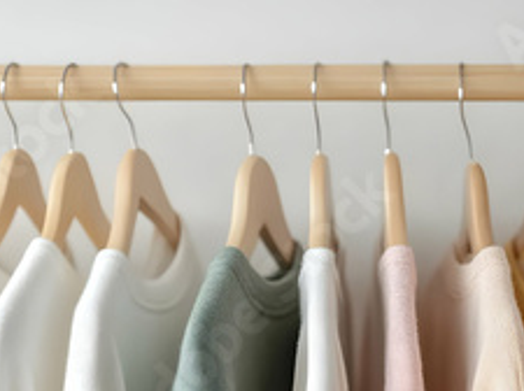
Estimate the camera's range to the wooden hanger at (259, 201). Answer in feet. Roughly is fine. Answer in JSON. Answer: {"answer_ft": 6}
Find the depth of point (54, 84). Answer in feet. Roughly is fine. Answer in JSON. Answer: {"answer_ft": 6}
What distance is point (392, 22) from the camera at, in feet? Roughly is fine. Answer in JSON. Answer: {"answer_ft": 7}
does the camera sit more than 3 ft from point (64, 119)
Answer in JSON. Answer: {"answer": true}
